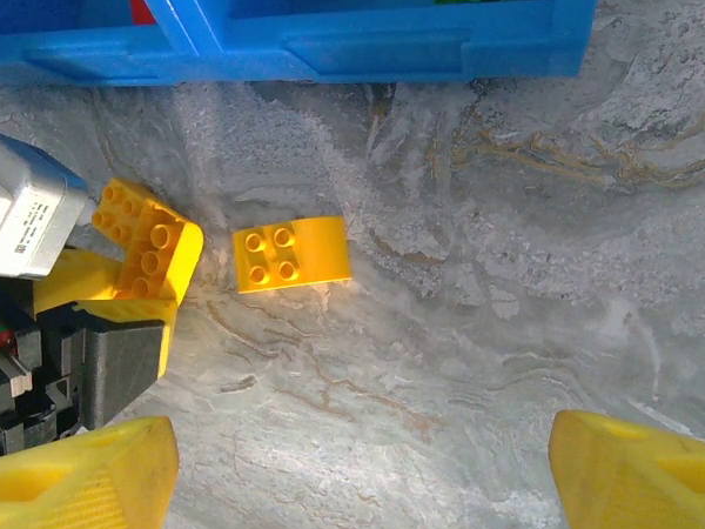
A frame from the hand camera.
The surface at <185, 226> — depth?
24.3 centimeters
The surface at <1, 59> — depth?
23.9 centimeters
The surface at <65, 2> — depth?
27.7 centimeters
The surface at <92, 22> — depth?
28.5 centimeters
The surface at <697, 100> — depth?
18.2 centimeters
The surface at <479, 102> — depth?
21.1 centimeters
